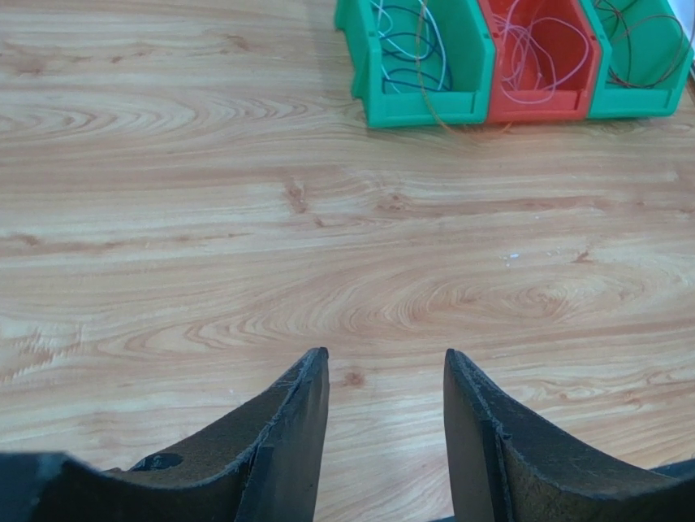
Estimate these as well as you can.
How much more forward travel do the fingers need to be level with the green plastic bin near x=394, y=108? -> approximately 14.3 inches
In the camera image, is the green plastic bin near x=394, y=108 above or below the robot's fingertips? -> above
